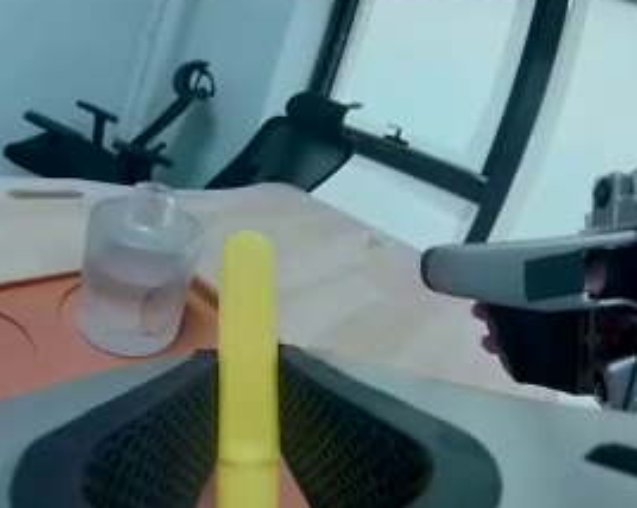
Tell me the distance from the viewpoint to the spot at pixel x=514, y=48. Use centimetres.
approx. 114.9 cm
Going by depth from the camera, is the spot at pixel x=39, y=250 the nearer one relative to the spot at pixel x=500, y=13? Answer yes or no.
yes
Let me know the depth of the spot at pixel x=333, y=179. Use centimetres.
approx. 158.9 cm
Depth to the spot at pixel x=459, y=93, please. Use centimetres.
approx. 129.2 cm
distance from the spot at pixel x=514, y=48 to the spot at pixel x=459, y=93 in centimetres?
approx. 26.3 cm
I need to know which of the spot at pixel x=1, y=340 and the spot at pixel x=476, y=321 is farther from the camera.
the spot at pixel x=476, y=321
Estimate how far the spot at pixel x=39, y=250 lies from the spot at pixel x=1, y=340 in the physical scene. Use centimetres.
approx. 21.7 cm
